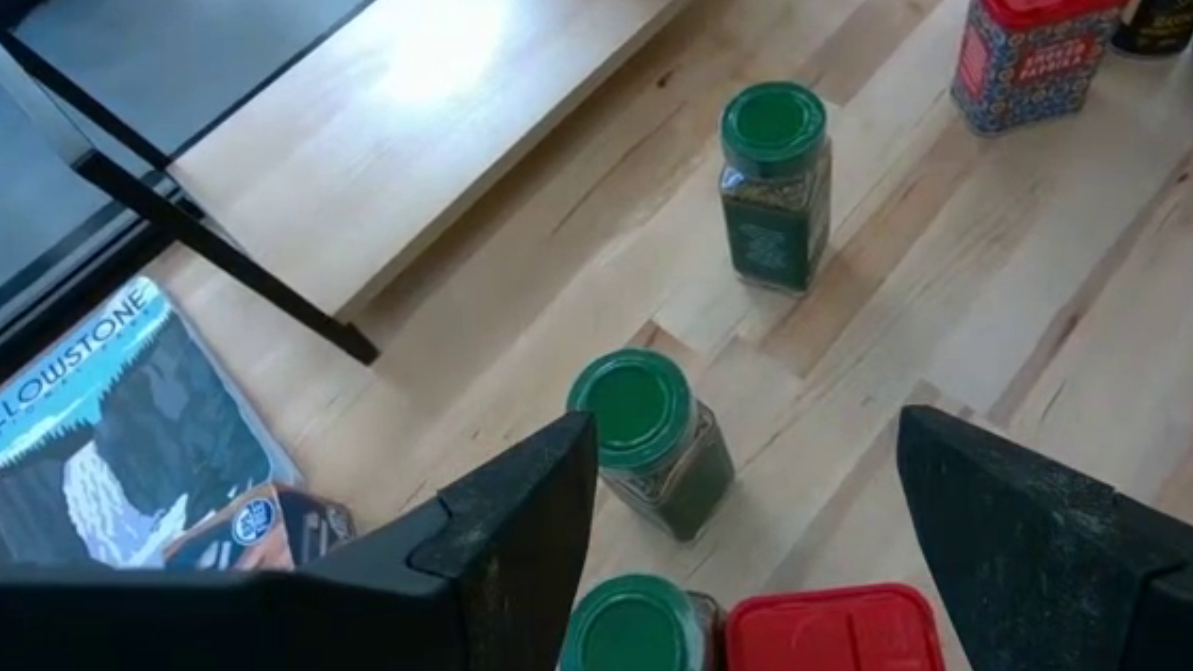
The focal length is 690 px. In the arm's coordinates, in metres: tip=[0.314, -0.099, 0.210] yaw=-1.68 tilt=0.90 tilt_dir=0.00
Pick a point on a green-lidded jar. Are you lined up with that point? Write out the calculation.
Green-lidded jar: at (631, 646)
Where the gripper would land if lowered straight down: (767, 592)
Error right in the picture ≈ -0.039 m
Error up in the picture ≈ -0.018 m
Picture right, in the arm's axes = (cos(yaw), sin(yaw)) = (cos(-1.68), sin(-1.68)) = (-0.109, -0.994)
Picture up, in the arm's axes = (-sin(yaw), cos(yaw)) = (0.994, -0.109)
Move = error right × picture right + error up × picture up = -0.039 × (-0.109, -0.994) + (-0.018) × (0.994, -0.109) = (-0.014, 0.041) m
Target = tip + move = (0.314, -0.099) + (-0.014, 0.041) = (0.300, -0.058) m
Length of the move = √((-0.014)² + 0.041²) = 0.043 m
Lined up (within 0.02 m)? 0.043 ≥ 0.02, so no
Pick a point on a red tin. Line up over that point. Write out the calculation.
Red tin: at (842, 646)
Where the gripper would land if lowered straight down: (767, 592)
Error right in the picture ≈ 0.022 m
Error up in the picture ≈ -0.018 m
Picture right, in the arm's axes = (cos(yaw), sin(yaw)) = (cos(-1.68), sin(-1.68)) = (-0.109, -0.994)
Picture up, in the arm's axes = (-sin(yaw), cos(yaw)) = (0.994, -0.109)
Move = error right × picture right + error up × picture up = 0.022 × (-0.109, -0.994) + (-0.018) × (0.994, -0.109) = (-0.020, -0.020) m
Target = tip + move = (0.314, -0.099) + (-0.020, -0.020) = (0.294, -0.119) m
Length of the move = √((-0.020)² + (-0.020)²) = 0.028 m
Already lined up (within 0.02 m)? 0.028 ≥ 0.02, so no
